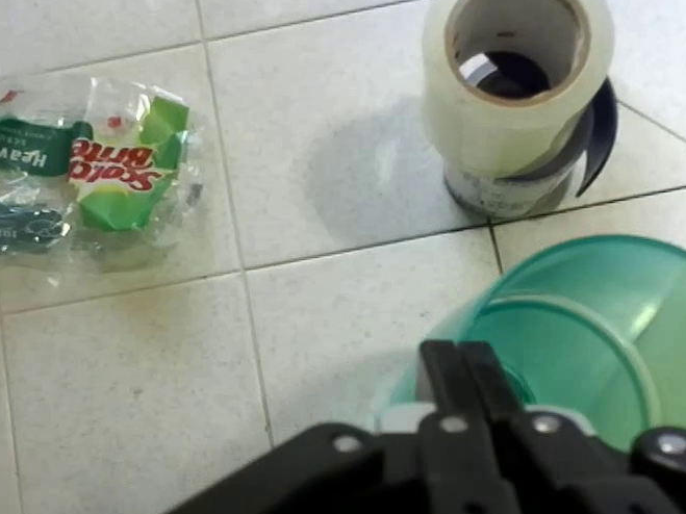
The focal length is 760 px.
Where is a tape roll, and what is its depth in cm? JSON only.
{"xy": [522, 6], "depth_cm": 24.9}
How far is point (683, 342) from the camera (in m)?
0.19
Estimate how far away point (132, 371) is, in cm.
32.8
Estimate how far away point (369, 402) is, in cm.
32.0
